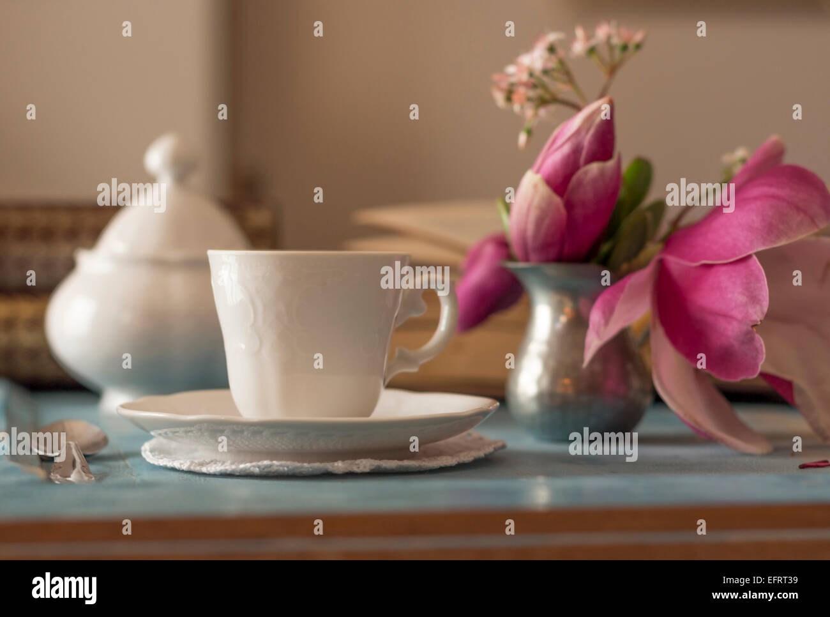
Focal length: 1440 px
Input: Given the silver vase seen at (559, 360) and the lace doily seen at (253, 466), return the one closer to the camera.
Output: lace doily
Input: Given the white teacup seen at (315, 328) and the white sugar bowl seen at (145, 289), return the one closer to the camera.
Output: white teacup
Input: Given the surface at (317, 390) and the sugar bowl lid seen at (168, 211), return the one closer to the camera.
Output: surface at (317, 390)
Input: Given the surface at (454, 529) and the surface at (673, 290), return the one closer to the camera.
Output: surface at (454, 529)
